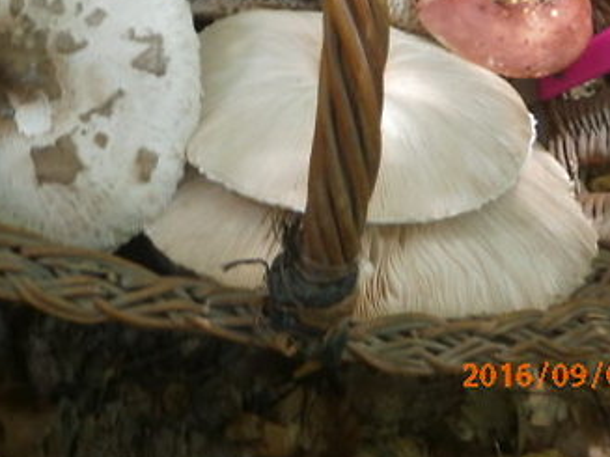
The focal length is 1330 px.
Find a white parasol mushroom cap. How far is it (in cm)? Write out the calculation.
Pixel: (409, 254)
Endpoints: (148, 235), (596, 250)
Size in pixels = sqrt((596 - 148)^2 + (250 - 235)^2) = 448 px
Actual size: about 19.6 cm
Distance from the camera = focal length * actual size / size in pixels = 1330 * 19.6 / 448 = 58.2 cm
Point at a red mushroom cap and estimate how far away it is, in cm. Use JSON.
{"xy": [504, 4], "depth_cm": 66.7}
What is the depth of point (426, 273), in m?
0.576
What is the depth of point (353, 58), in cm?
46.8
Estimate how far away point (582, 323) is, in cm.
55.3
